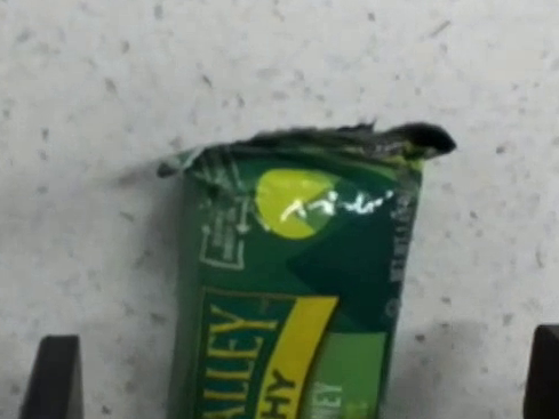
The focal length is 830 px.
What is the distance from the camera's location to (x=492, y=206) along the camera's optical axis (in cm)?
18.3

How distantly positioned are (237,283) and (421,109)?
5.5 cm

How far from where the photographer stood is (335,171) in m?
0.15

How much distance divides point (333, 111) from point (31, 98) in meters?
0.06

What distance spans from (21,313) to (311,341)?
6.0cm

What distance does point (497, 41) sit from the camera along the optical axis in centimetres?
17.6

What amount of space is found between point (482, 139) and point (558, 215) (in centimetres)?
2.4

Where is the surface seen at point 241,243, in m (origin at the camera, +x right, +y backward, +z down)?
(-0.007, -0.149, 0.006)

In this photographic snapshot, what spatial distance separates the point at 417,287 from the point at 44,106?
86mm

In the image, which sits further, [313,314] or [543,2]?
[543,2]

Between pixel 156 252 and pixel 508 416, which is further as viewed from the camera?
pixel 508 416

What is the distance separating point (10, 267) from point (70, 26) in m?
0.05

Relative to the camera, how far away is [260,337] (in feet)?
0.50

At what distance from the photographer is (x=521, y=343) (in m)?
0.19

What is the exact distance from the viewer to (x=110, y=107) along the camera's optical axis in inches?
6.37

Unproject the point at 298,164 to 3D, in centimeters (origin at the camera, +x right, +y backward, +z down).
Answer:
(0.3, -15.2, -0.8)

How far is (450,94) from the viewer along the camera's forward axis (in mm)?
176

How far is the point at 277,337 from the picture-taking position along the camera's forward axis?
15.3cm

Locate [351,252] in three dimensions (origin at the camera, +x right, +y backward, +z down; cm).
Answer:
(1.3, -15.3, 0.8)

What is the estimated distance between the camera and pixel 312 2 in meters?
0.17
